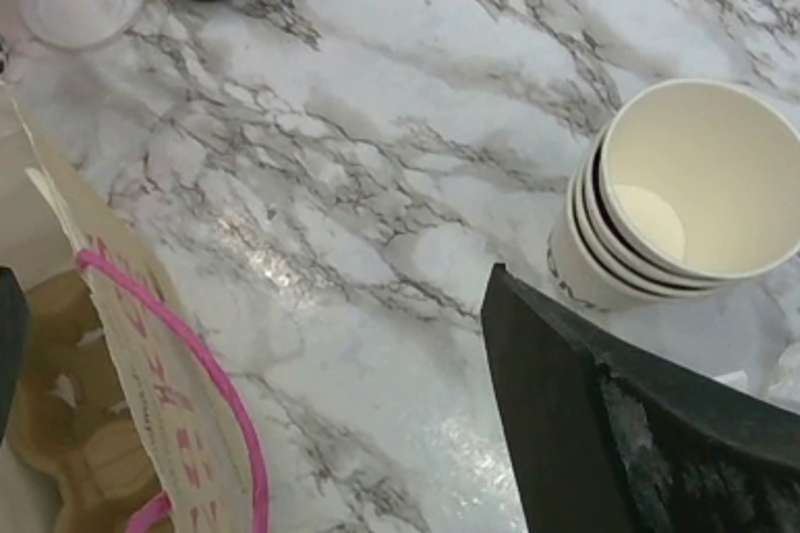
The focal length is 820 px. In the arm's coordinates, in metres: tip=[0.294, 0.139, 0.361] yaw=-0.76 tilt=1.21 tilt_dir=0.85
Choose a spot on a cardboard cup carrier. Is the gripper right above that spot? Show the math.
Cardboard cup carrier: at (86, 517)
Where the gripper would land: (324, 416)
Offset right in the image ≈ -0.127 m
Offset up in the image ≈ -0.054 m
Image right, in the arm's axes = (cos(yaw), sin(yaw)) = (cos(-0.76), sin(-0.76)) = (0.725, -0.689)
Image up, in the arm's axes = (-sin(yaw), cos(yaw)) = (0.689, 0.725)
Move = offset right × image right + offset up × image up = -0.127 × (0.725, -0.689) + (-0.054) × (0.689, 0.725) = (-0.129, 0.048) m
Goal = tip + move = (0.294, 0.139) + (-0.129, 0.048) = (0.165, 0.187) m
Length of the move = √((-0.129)² + 0.048²) = 0.138 m
Lined up (within 0.02 m)? 0.138 ≥ 0.02, so no
